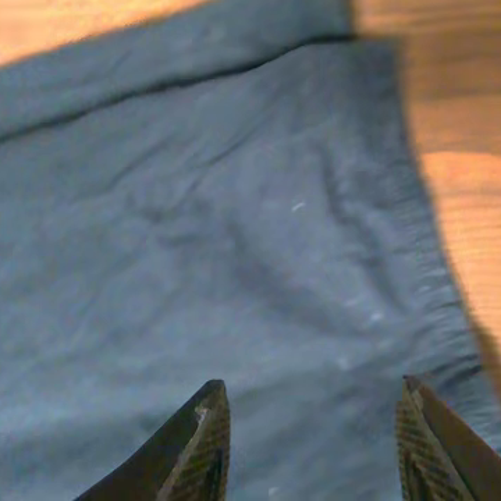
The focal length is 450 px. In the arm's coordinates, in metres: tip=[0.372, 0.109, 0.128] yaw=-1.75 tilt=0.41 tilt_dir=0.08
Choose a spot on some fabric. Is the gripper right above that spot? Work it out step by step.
Fabric: pixel (150, 217)
Going straight down, the gripper lands at: (341, 307)
Offset right in the image ≈ -0.101 m
Offset up in the image ≈ 0.046 m
Image right, in the arm's axes = (cos(yaw), sin(yaw)) = (cos(-1.75), sin(-1.75)) = (-0.178, -0.984)
Image up, in the arm's axes = (-sin(yaw), cos(yaw)) = (0.984, -0.178)
Move = offset right × image right + offset up × image up = -0.101 × (-0.178, -0.984) + 0.046 × (0.984, -0.178) = (0.063, 0.091) m
Goal = tip + move = (0.372, 0.109) + (0.063, 0.091) = (0.435, 0.200) m
Distance to move = √(0.063² + 0.091²) = 0.111 m
Lined up (within 0.02 m)? 0.111 ≥ 0.02, so no
